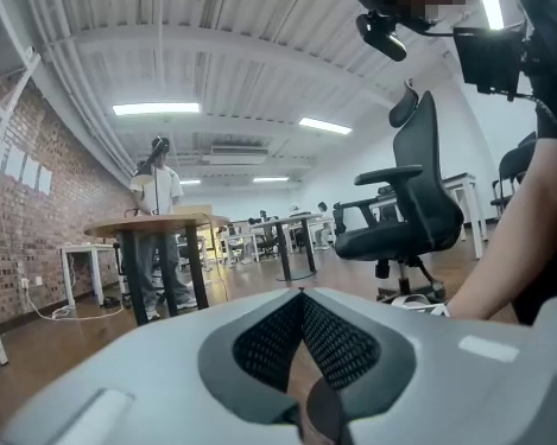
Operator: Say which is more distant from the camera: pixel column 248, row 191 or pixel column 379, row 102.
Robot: pixel column 248, row 191
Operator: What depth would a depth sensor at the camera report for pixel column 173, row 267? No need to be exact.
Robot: 1.4 metres
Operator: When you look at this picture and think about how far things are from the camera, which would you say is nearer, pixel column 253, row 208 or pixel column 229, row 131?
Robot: pixel column 229, row 131
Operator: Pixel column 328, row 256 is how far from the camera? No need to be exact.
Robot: 2.9 metres
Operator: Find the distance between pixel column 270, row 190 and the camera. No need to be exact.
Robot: 4.6 metres
